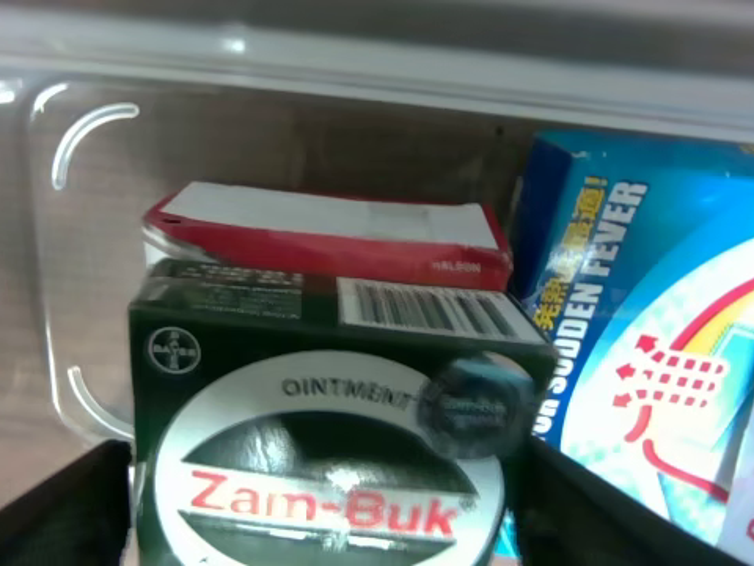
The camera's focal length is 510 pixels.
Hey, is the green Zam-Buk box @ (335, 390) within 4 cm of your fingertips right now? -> yes
